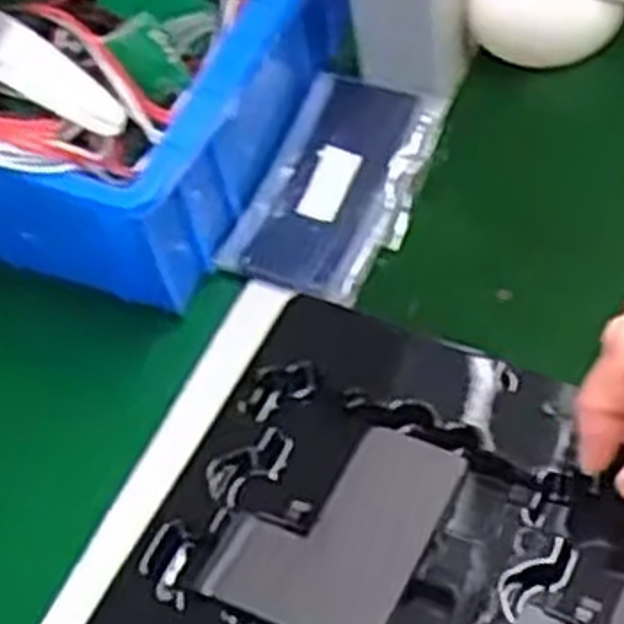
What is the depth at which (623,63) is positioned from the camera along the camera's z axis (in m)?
0.54

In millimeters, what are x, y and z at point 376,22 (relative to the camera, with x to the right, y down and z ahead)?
(28, -124, 516)

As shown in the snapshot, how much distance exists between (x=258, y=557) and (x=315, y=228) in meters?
0.19

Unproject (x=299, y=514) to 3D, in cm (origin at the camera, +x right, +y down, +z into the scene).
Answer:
(-0.4, 6.5, 36.8)

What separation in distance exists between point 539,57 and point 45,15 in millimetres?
221

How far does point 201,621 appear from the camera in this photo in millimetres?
349

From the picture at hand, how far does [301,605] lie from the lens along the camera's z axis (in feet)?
1.15

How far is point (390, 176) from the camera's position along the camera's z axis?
1.684 feet

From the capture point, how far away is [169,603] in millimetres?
352

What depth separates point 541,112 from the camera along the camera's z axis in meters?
0.53

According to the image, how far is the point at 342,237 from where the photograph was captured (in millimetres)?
503

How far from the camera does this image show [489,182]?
0.52 meters

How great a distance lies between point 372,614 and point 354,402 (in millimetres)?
75

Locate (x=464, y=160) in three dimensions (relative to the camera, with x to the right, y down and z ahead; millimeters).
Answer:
(69, -67, 525)

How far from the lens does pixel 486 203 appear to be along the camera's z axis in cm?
51.4

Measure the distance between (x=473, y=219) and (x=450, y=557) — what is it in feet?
0.67
